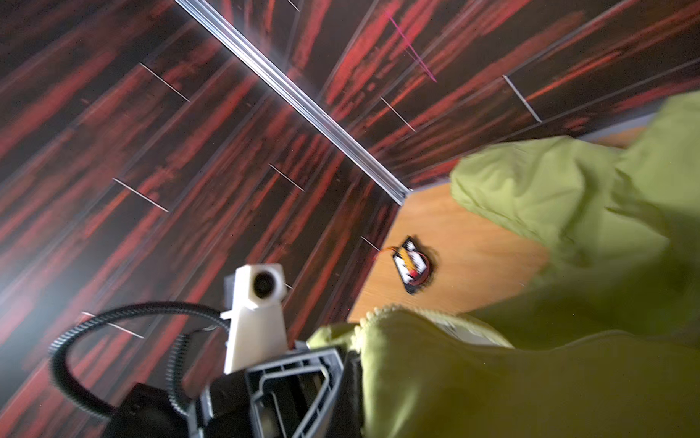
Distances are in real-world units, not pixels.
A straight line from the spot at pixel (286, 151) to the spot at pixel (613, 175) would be 26.6 inches long.
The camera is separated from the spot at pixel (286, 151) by 29.0 inches.
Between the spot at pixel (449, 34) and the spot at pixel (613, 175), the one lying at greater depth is the spot at pixel (449, 34).
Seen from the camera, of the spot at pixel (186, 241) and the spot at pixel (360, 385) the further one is the spot at pixel (186, 241).
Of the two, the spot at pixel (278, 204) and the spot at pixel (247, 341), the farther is the spot at pixel (278, 204).
